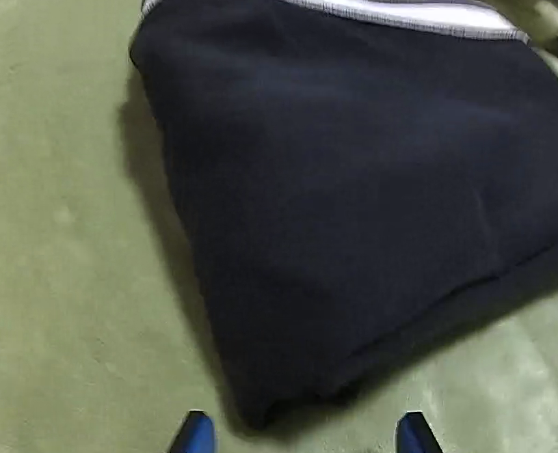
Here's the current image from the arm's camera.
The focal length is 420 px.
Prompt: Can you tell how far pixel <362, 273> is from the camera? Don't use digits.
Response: thirteen centimetres

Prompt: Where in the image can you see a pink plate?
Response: not in this picture

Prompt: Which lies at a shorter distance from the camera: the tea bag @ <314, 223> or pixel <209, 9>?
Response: not in the image

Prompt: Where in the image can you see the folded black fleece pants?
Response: <348, 195>

